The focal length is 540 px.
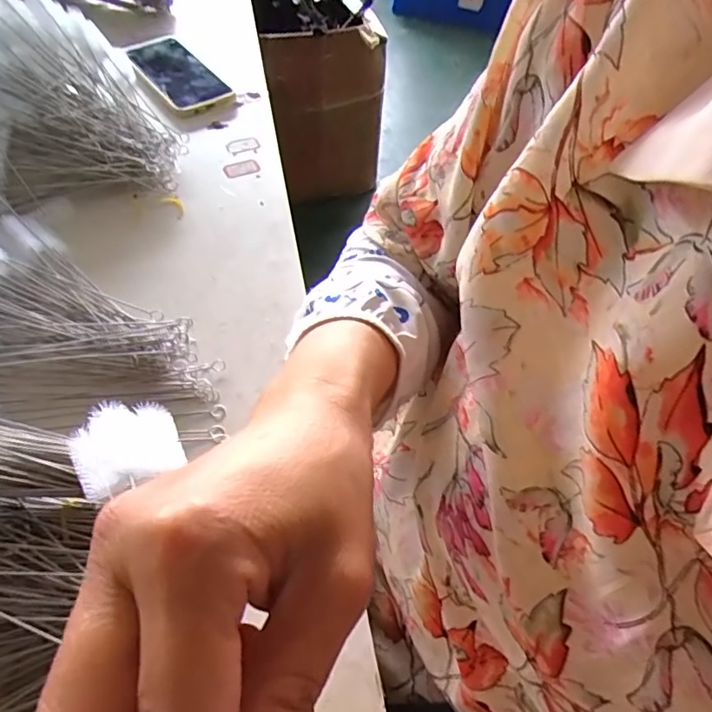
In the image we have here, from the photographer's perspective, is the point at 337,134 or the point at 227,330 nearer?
the point at 227,330

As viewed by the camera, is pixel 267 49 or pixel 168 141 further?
pixel 267 49

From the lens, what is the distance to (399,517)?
31.3 cm

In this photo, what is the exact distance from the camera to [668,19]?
15.8 cm

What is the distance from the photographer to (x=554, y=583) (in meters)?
0.191

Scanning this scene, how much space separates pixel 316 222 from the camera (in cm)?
143.7

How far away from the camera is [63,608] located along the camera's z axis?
0.928 ft

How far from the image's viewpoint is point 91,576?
12.4 cm

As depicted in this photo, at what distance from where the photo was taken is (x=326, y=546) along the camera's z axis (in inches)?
5.49

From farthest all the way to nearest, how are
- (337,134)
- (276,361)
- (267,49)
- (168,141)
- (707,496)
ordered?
(337,134)
(267,49)
(168,141)
(276,361)
(707,496)

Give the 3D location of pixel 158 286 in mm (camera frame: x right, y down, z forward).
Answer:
(-166, -58, 457)

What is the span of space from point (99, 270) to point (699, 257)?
441 millimetres

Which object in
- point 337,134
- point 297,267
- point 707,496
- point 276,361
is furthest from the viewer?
point 337,134

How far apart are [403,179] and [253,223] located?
0.831ft

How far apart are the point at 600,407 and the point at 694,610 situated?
67 millimetres

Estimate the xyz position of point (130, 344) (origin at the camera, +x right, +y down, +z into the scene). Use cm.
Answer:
(-16.4, -0.9, 39.6)

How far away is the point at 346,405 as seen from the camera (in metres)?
0.181

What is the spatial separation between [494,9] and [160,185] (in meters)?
2.308

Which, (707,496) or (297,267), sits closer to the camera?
(707,496)

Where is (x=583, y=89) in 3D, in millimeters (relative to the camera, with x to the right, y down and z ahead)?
(70, -82, 168)

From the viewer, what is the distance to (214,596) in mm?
115

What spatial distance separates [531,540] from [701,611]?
0.172 ft

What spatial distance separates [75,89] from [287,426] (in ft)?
1.749
